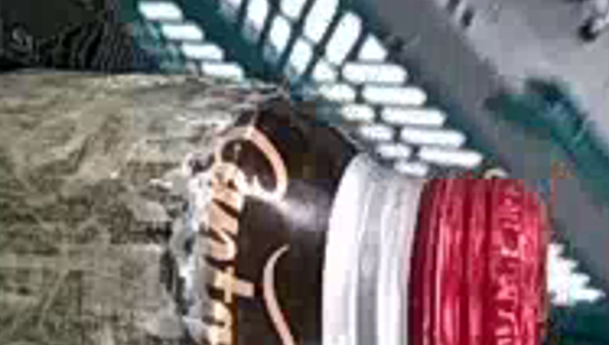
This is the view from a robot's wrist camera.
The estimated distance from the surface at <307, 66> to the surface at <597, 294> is 18.6 centimetres.
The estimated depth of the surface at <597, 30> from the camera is 189.6 centimetres.
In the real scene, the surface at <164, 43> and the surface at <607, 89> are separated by 180.8 centimetres, point to point.
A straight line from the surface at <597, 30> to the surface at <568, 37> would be 9.1 centimetres long.
